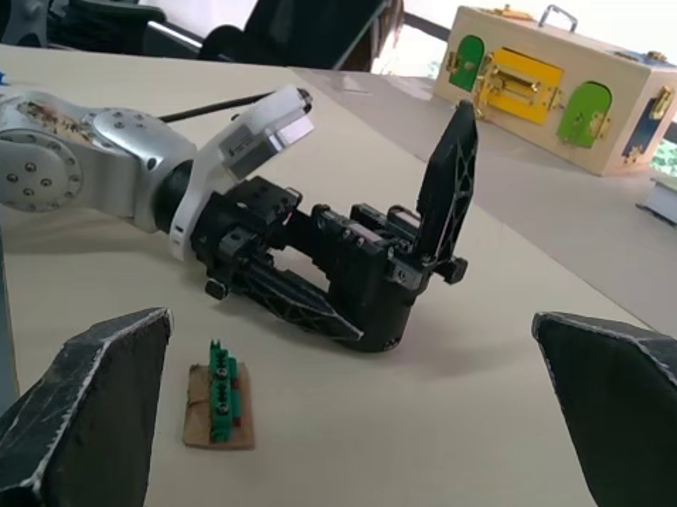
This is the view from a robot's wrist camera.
Prompt: How far into the scene is point (30, 400), counting from the camera?
Response: 2.6 inches.

Prompt: Camera-to-point (299, 330) range?
Response: 12.0 inches.

Prompt: Straight-line distance, point (47, 332) to point (30, 400)?
Response: 8.9 inches.

Prompt: ok so point (248, 183) and point (259, 128), which one is further away from the camera in this shot
Response: Point (248, 183).

Prompt: Please compute the straight-line distance between point (259, 128) and point (210, 251).
Response: 2.8 inches.

